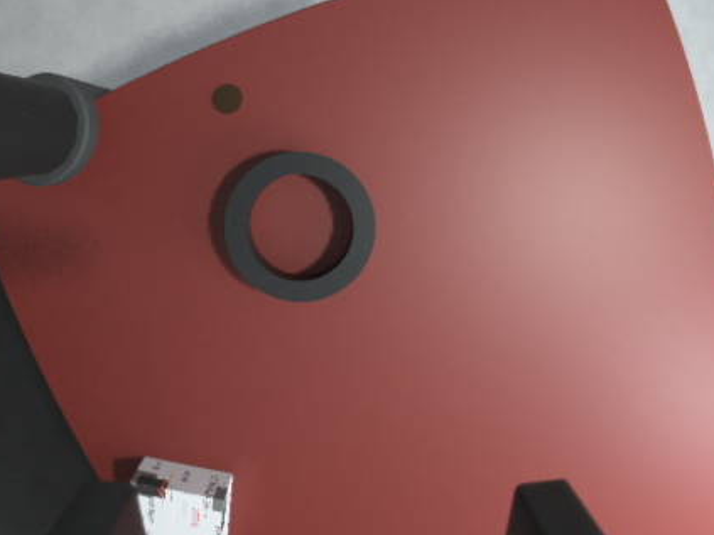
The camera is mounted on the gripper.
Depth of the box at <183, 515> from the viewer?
39.4 centimetres
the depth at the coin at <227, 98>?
37.3 centimetres
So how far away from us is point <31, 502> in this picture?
59.7 centimetres
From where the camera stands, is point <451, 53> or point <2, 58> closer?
Point <451, 53>
